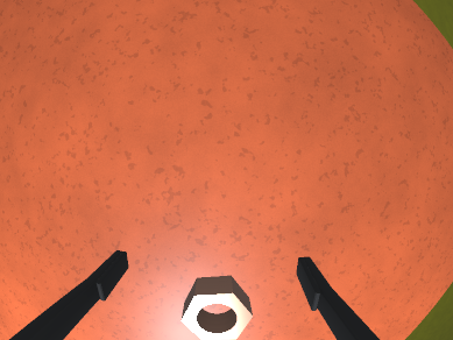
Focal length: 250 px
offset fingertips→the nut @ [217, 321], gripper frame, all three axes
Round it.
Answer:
0 centimeters to the right; 6 centimeters down; 2 centimeters forward
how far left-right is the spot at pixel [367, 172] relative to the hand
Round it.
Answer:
10 centimeters to the right
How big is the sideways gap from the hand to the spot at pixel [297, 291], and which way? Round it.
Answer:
6 centimeters to the right
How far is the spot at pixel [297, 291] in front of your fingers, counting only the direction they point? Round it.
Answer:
3 centimeters
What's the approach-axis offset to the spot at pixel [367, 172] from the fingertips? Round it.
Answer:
3 centimeters
